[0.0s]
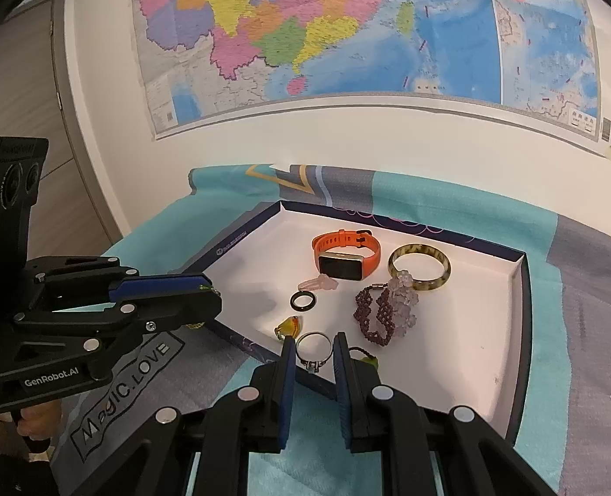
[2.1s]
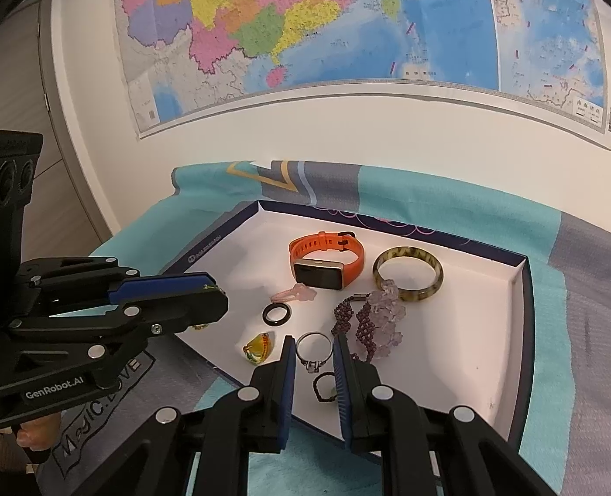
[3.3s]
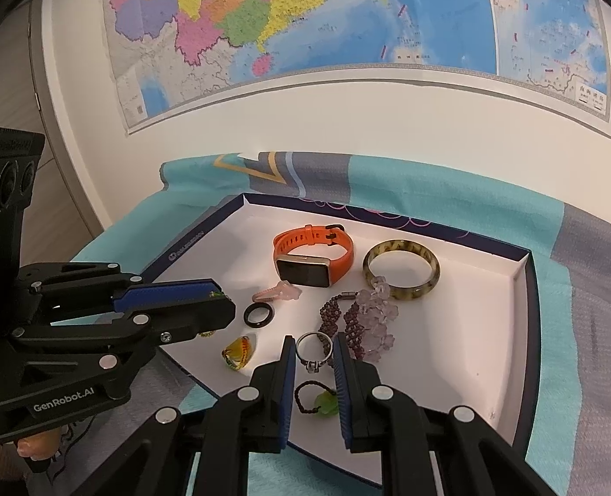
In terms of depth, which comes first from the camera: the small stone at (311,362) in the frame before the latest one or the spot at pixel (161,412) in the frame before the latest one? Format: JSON {"result": "spot at pixel (161,412) in the frame before the latest one"}
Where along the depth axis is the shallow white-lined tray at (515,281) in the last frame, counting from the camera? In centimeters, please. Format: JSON {"result_cm": 16.9}
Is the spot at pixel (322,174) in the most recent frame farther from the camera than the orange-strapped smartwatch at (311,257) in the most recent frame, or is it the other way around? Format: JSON {"result": "spot at pixel (322,174) in the most recent frame"}
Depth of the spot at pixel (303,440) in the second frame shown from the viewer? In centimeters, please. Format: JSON {"result_cm": 12.6}
